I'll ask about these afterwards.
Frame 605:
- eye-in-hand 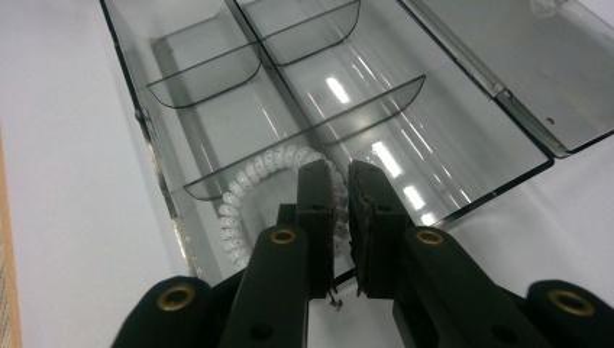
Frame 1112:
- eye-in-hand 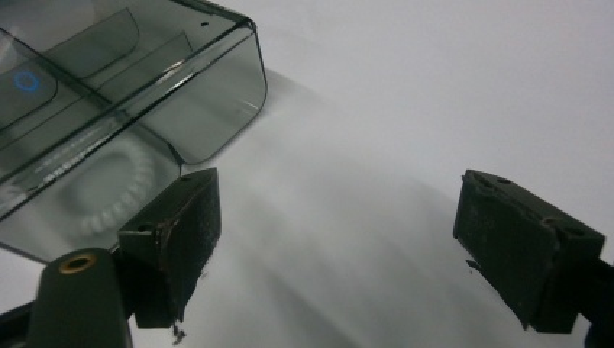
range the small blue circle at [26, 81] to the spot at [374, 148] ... 8.5 inches
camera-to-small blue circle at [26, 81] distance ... 7.7 inches
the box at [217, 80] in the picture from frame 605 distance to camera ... 6.7 inches
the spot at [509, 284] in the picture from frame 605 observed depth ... 5.2 inches
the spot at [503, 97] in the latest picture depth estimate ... 6.5 inches
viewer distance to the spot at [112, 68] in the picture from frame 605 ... 7.5 inches
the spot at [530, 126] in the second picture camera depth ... 6.0 inches
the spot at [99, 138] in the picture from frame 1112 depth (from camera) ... 4.2 inches
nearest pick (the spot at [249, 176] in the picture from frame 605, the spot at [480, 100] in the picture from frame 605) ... the spot at [249, 176] in the picture from frame 605
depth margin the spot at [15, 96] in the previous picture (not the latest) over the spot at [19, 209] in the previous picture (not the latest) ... 1.2 inches
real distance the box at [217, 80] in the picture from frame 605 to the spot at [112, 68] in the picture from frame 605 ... 3.0 inches
